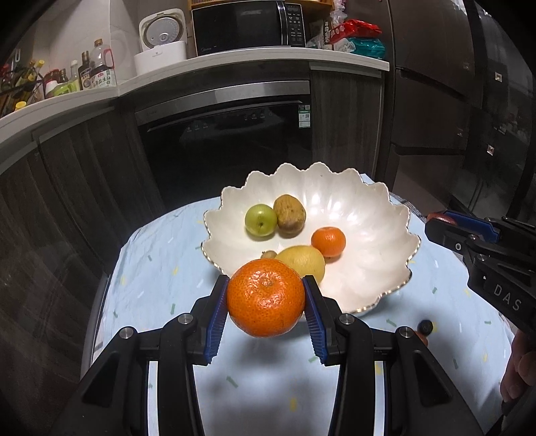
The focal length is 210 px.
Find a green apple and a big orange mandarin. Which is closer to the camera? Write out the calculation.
Green apple: pixel (261, 218), depth: about 29.5 cm
Big orange mandarin: pixel (265, 291), depth: about 9.5 cm
Comparison: 9.5 < 29.5
Closer: big orange mandarin
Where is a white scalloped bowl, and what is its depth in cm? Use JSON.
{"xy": [371, 268], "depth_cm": 24.8}
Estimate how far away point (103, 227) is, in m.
0.380
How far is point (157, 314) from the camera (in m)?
0.228
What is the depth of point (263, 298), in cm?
9.3
